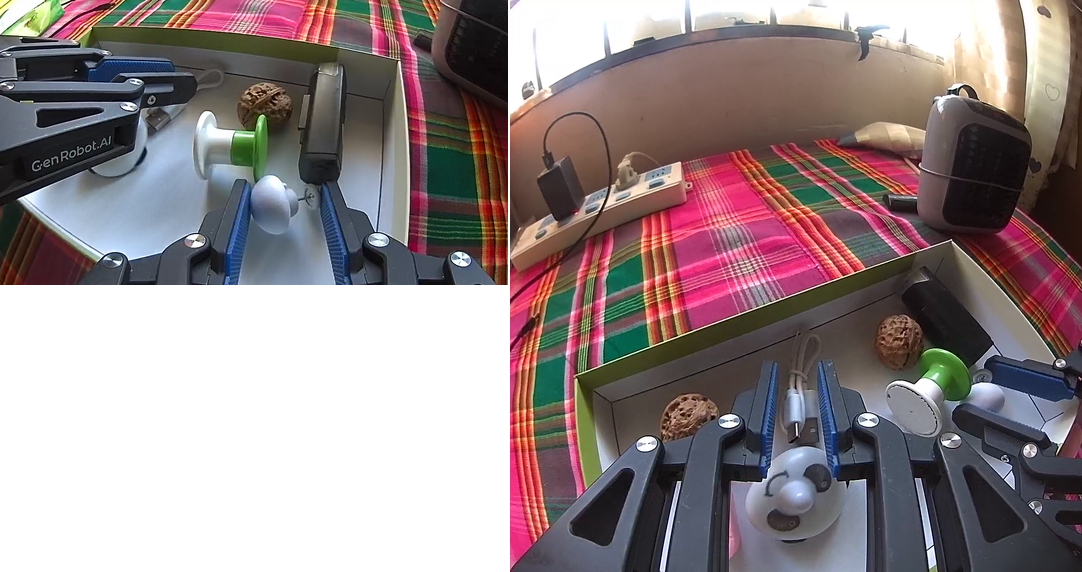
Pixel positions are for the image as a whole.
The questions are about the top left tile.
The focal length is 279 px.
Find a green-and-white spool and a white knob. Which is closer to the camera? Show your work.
Green-and-white spool: at (231, 145), depth ≈ 12.5 cm
White knob: at (269, 208), depth ≈ 10.5 cm
Depths: 10.5 < 12.5
Answer: white knob
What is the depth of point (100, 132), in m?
0.079
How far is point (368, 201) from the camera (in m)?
0.131
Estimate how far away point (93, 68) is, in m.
0.121
